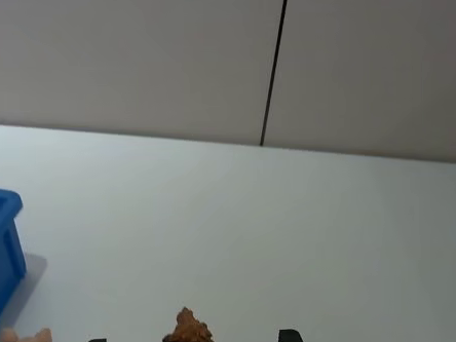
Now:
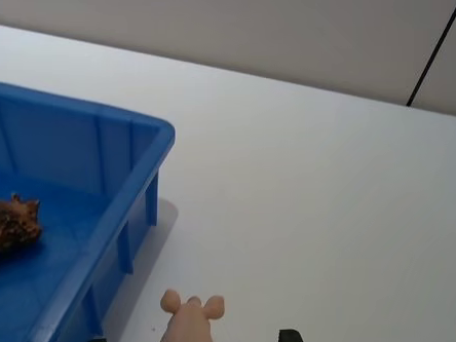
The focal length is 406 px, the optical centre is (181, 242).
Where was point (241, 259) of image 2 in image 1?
[100, 295]
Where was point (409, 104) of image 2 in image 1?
[261, 144]
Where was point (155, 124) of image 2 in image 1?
[4, 194]
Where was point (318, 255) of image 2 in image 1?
[167, 282]
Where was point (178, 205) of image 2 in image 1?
[47, 258]
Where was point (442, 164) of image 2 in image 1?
[281, 191]
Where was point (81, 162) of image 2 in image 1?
out of view
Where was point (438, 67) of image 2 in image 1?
[272, 112]
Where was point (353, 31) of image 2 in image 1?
[199, 91]
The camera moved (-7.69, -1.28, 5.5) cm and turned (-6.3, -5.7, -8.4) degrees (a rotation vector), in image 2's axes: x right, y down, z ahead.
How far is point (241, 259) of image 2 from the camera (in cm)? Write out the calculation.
In image 1: (100, 295)
Lens distortion: small
Without the rotation = (100, 295) rotated by (6.3, 5.7, 8.4) degrees = (138, 241)
Parallax in x = 138 − 241 = -103 px
Pixels from centre = 138 − 181 = -43 px
Depth = (focal length × move right − pixels from centre × move ahead) / parallax = (406 × (-7.69) − (-43) × 5.5) / (-103) = (-3122.14 − (-236.5)) / (-103) = -2885.64 / (-103) = 28.0 cm
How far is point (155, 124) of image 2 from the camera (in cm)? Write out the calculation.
In image 1: (4, 194)
Lens distortion: small
Without the rotation = (4, 194) rotated by (6.3, 5.7, 8.4) degrees = (59, 128)
Parallax in x = 59 − 155 = -96 px
Pixels from centre = 59 − 181 = -122 px
Depth = (focal length × move right − pixels from centre × move ahead) / parallax = (406 × (-7.69) − (-122) × 5.5) / (-96) = (-3122.14 − (-671)) / (-96) = -2451.14 / (-96) = 25.5 cm
